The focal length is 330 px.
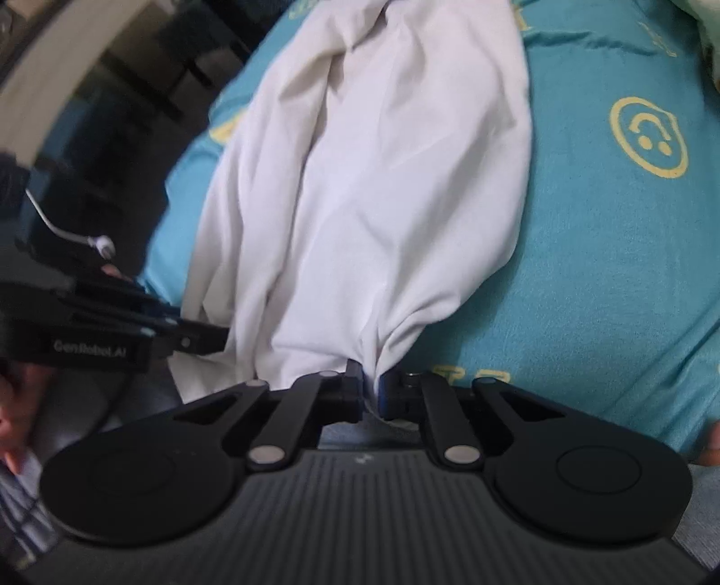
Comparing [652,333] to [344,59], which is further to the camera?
[344,59]

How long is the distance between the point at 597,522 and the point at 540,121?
0.790 feet

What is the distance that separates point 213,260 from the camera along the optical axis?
22.2cm

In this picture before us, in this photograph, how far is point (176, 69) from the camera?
1.364m

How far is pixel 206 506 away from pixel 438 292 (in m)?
0.114

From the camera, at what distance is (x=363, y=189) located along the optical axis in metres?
0.172

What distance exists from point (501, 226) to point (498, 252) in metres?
0.013

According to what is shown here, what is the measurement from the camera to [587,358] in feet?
0.489

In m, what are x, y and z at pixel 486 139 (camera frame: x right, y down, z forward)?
(0.067, -0.078, 0.167)

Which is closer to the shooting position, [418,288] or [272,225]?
[418,288]

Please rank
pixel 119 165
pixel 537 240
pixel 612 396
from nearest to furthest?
pixel 612 396 → pixel 537 240 → pixel 119 165

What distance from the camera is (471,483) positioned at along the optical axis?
0.162 ft

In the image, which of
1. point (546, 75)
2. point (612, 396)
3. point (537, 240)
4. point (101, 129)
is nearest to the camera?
point (612, 396)

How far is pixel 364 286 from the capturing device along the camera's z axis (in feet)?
0.496

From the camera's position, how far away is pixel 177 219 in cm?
33.3

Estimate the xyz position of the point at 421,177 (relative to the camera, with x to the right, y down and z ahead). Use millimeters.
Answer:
(27, -50, 156)

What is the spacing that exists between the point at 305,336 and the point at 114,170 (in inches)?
74.15

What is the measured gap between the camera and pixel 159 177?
119.4 cm

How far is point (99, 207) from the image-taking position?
4.172ft

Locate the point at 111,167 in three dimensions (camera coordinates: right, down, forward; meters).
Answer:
(-1.358, -0.603, 1.331)

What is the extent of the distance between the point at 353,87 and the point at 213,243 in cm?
15.6

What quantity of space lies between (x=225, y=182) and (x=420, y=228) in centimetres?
16.4

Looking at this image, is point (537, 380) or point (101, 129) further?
point (101, 129)
